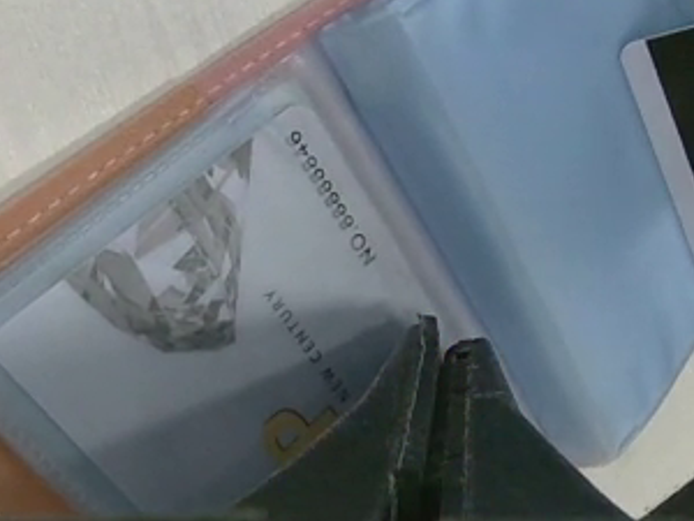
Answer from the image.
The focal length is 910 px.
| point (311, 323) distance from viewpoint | 14 cm |
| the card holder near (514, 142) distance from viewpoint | 15 cm |
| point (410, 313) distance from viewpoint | 15 cm |
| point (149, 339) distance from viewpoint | 13 cm |
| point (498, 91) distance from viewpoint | 14 cm |
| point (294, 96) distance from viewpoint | 14 cm |
